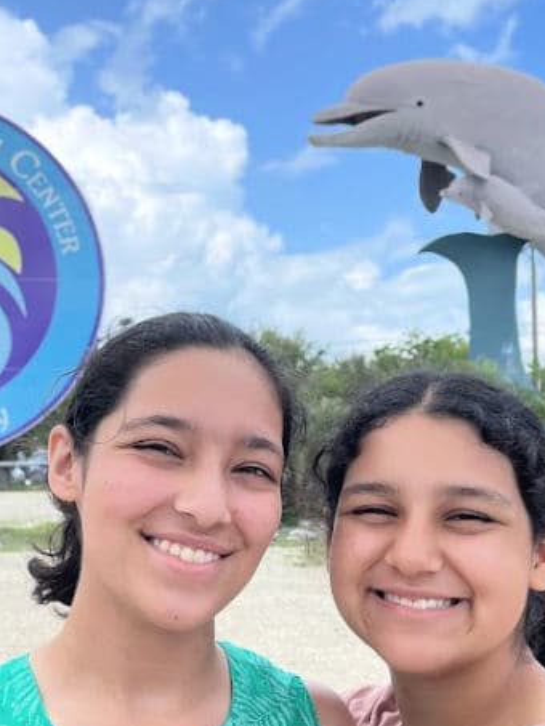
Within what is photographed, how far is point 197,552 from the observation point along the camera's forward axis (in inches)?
46.0

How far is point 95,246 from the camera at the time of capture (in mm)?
11804

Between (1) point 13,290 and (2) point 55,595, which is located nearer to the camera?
(2) point 55,595

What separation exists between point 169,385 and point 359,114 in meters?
17.1

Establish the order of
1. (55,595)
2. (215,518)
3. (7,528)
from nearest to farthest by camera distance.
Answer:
(215,518), (55,595), (7,528)

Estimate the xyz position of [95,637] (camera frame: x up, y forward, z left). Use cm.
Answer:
(-34, 121, 22)

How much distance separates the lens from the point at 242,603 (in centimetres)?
917

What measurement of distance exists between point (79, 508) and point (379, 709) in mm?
574

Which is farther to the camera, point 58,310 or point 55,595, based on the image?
point 58,310

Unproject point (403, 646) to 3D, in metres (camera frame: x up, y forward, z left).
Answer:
(-0.37, 1.30, -0.17)

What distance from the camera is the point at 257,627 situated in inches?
319

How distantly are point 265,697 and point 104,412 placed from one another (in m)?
0.42

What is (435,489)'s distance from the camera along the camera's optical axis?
1.32m

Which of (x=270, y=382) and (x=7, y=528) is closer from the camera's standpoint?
(x=270, y=382)

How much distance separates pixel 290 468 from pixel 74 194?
419 inches

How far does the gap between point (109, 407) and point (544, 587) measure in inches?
26.4

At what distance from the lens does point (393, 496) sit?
1.33 metres

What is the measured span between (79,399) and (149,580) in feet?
0.96

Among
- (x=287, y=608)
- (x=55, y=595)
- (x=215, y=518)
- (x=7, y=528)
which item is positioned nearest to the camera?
(x=215, y=518)

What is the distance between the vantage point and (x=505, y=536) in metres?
1.32

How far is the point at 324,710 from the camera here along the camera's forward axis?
1325 millimetres

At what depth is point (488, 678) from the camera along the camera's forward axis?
1.31m

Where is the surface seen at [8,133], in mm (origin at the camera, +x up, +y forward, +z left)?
(2702, 11820, 3117)
